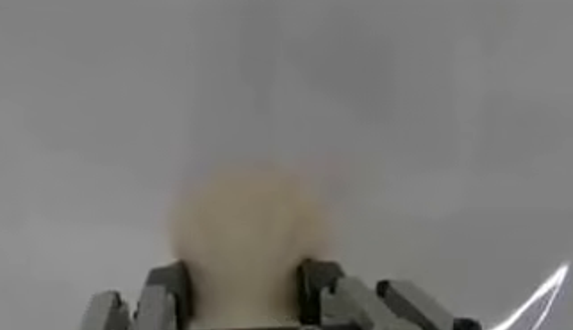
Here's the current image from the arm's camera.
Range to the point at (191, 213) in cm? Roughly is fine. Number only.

23

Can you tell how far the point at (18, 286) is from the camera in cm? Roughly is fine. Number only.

23

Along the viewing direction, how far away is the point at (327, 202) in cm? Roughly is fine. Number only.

26

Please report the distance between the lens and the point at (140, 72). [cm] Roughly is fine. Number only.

24

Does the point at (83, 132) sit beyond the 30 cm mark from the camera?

Nope

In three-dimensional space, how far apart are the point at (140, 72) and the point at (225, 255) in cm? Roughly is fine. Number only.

8

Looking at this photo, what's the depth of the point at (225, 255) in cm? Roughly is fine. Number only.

22

